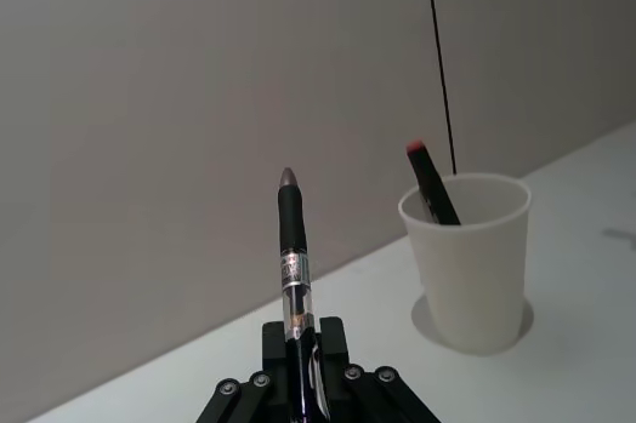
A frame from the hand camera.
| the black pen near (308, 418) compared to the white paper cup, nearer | the black pen |
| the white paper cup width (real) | 7.2 cm |
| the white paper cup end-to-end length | 13.2 cm |
